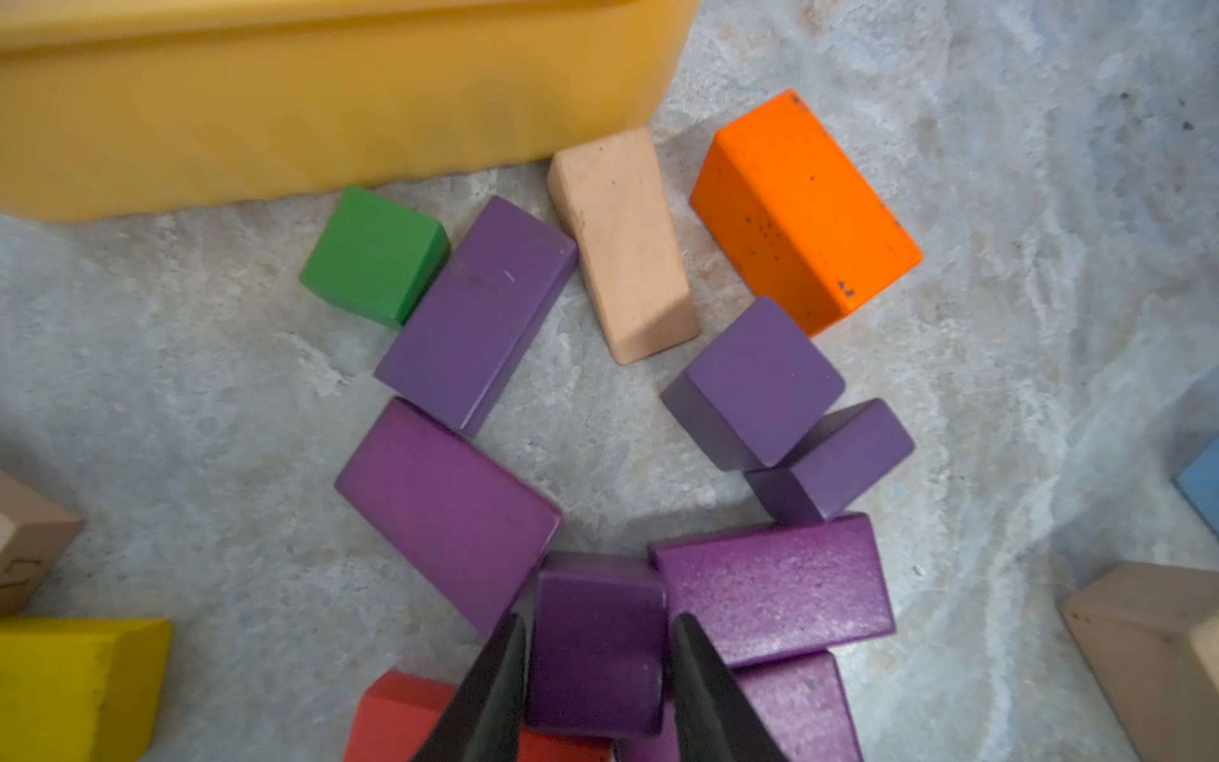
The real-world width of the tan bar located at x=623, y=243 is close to 0.030 m.
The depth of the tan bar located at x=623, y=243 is 0.125 m.
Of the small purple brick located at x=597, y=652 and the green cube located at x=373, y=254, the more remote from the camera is the green cube.
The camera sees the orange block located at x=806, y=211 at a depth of 0.114 m.
